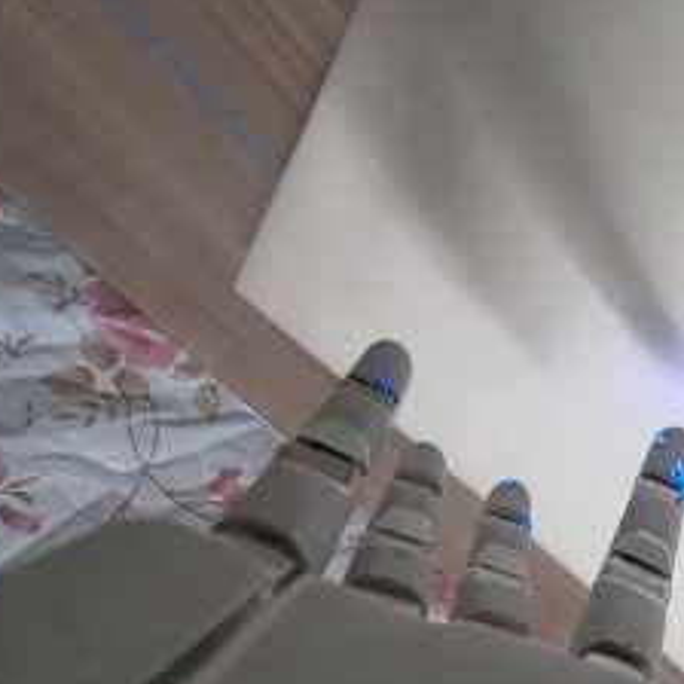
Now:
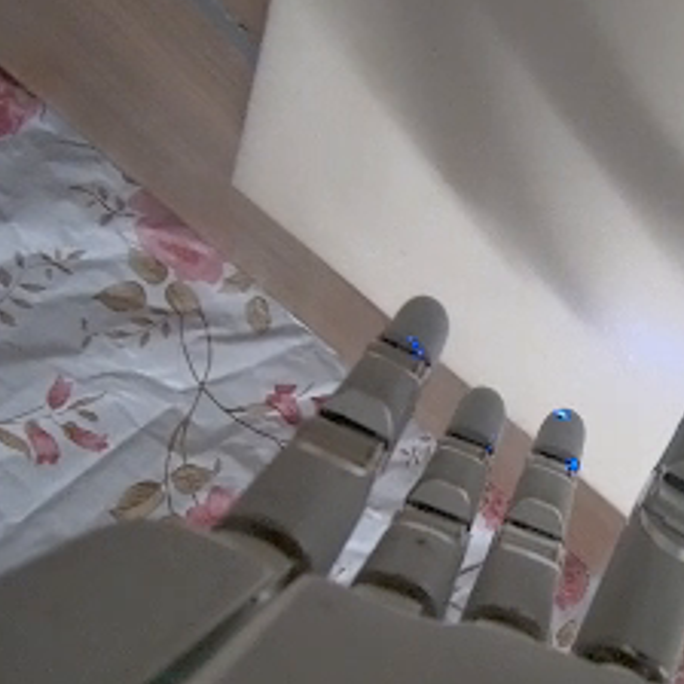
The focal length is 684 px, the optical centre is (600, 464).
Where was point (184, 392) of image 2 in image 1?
[126, 475]
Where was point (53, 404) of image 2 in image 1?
out of view
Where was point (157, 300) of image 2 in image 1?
[105, 385]
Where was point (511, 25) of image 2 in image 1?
[485, 107]
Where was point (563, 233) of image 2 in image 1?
[521, 284]
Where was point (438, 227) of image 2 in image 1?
[406, 288]
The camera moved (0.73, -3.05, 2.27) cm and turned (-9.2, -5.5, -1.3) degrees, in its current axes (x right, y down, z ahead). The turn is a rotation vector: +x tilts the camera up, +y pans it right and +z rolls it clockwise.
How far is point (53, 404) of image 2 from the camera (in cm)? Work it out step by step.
Match in image 1: out of view, so can't triangulate
Estimated depth ≈ 41.0 cm
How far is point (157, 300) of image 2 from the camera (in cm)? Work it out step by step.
Match in image 1: (105, 385)
Lens distortion: small, but non-square pixels can throw off triangulation
Estimated depth ≈ 43.6 cm
